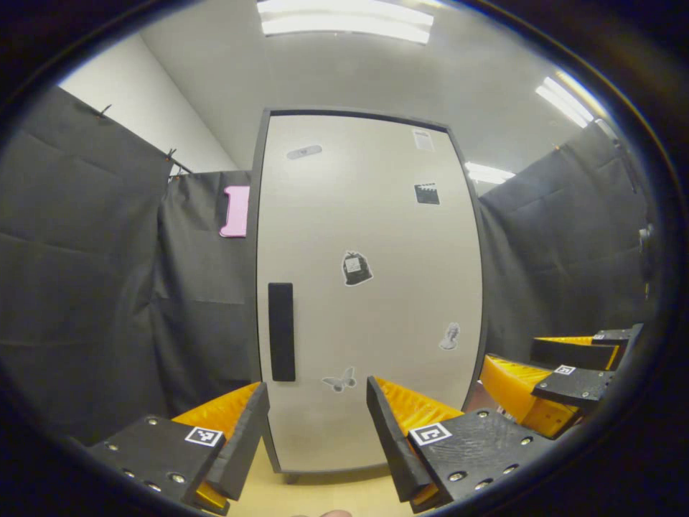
**What's the camera's distance to the point at (343, 337), in meters?**
approx. 0.333 m

**Tell me the distance from the viewpoint to the point at (209, 254). I need it in meters.**
approx. 0.958 m

**between the point at (225, 327) and the cabinet door near (368, 287) which is further from camera**
the point at (225, 327)

**Tell me the distance between the cabinet door near (368, 287) and the point at (225, 327). I need it in meters.**
approx. 0.811 m

